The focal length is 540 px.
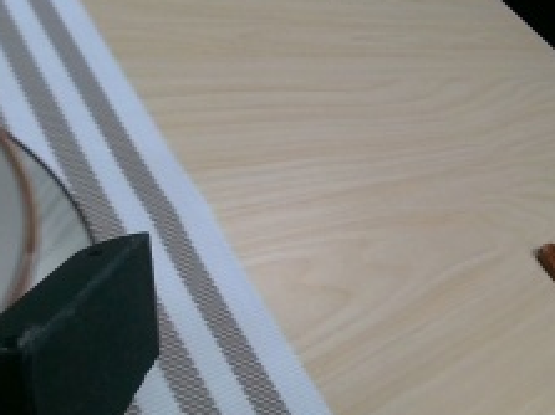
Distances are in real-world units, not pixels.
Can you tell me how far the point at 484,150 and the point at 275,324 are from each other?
230mm

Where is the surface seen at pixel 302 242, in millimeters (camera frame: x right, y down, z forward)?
(12, 16, 249)

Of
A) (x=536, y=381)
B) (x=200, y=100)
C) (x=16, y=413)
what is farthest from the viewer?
(x=200, y=100)

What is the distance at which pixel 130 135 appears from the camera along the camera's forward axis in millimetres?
255

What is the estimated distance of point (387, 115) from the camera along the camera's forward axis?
0.350 metres

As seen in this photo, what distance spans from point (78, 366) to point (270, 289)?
15.4 cm

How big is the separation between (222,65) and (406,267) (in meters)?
0.156

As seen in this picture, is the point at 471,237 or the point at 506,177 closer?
the point at 471,237

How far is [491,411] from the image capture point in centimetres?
22.1

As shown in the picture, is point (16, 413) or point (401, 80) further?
point (401, 80)

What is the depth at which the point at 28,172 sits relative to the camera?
131 mm

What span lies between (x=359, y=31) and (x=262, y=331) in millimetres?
287

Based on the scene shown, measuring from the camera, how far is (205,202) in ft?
0.799

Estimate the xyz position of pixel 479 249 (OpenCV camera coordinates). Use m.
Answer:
(0.113, 0.024, 0.292)

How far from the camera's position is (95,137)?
24.6 centimetres

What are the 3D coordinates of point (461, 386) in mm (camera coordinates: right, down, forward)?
(80, 78, 225)

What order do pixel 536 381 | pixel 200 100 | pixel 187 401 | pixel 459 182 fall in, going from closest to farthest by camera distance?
pixel 187 401 → pixel 536 381 → pixel 200 100 → pixel 459 182

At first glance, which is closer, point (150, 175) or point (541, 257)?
point (150, 175)

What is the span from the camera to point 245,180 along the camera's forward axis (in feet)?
0.861

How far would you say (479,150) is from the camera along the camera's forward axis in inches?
14.41

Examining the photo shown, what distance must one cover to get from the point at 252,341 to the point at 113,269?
130 millimetres

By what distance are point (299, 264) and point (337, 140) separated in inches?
3.94

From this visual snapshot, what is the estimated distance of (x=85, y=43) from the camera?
0.945 ft
